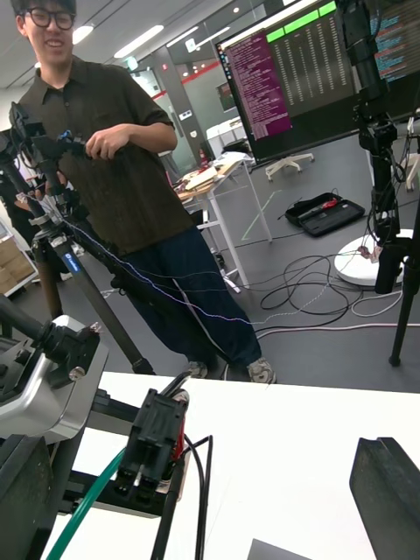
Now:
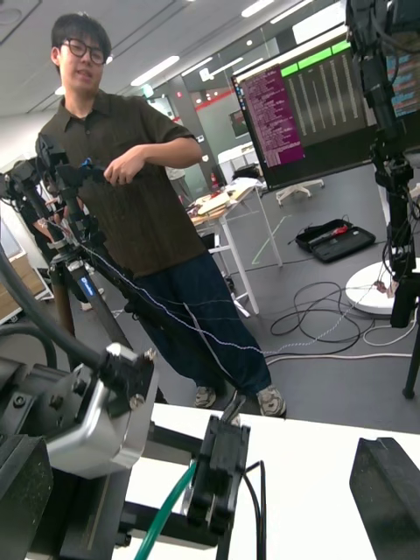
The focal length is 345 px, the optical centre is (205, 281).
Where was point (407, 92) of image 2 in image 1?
[396, 56]
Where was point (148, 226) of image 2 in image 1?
[132, 200]
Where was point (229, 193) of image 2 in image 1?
[217, 168]
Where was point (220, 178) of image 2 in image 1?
[209, 154]
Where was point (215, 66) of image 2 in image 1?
[201, 36]
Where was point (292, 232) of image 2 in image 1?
[282, 207]
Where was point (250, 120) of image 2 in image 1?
[236, 91]
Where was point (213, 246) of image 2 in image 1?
[202, 222]
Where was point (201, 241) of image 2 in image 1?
[189, 217]
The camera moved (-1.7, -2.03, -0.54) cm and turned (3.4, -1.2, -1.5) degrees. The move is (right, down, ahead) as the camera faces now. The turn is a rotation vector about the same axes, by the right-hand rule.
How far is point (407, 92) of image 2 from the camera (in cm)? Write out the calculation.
Same point in image 1: (396, 56)
Lens distortion: small
With the camera's turn undone = (396, 56) rotated by (-3.4, 1.2, 1.5) degrees = (404, 87)
Disparity in y = 87 - 92 = -5 px, too small to triangulate
Depth ≈ 140.9 cm
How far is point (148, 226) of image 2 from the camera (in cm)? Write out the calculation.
Same point in image 1: (132, 200)
Lens distortion: small
With the camera's turn undone = (132, 200) rotated by (-3.4, 1.2, 1.5) degrees = (142, 220)
Disparity in x = 142 - 148 = -6 px, too small to triangulate
Depth ≈ 117.3 cm
